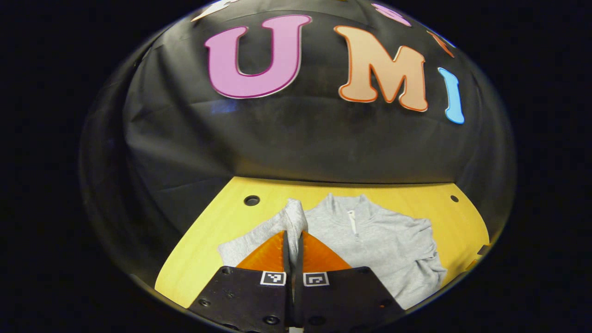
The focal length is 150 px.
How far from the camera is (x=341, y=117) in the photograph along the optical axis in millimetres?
382

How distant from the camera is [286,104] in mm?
365

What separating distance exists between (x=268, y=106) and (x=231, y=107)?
116 mm

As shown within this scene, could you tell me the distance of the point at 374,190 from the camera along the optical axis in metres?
0.491

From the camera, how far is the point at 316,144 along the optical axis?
43.7 cm

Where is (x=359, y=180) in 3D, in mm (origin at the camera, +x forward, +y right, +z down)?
(514, 238, 46)

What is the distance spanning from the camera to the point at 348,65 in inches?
11.01

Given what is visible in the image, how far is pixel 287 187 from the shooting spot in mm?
511

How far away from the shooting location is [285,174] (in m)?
0.519

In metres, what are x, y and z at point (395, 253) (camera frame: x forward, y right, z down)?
(0.231, 0.230, 0.219)

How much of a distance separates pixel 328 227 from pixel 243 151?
36.8cm

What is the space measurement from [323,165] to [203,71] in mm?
531

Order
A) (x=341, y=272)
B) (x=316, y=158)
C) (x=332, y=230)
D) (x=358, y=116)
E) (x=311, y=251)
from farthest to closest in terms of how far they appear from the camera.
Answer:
(x=316, y=158) → (x=358, y=116) → (x=332, y=230) → (x=311, y=251) → (x=341, y=272)

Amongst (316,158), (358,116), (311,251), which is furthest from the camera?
(316,158)

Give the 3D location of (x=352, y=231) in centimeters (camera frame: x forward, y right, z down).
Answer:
(31.6, 14.0, 17.2)

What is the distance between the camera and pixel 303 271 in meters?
0.070

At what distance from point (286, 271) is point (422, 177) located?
697mm

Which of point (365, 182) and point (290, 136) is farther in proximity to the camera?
point (365, 182)

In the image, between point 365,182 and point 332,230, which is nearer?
point 332,230

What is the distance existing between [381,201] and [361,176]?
13.0 centimetres

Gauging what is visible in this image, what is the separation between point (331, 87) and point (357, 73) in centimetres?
8.9

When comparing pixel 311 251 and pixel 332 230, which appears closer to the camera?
pixel 311 251

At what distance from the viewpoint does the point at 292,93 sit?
345 mm
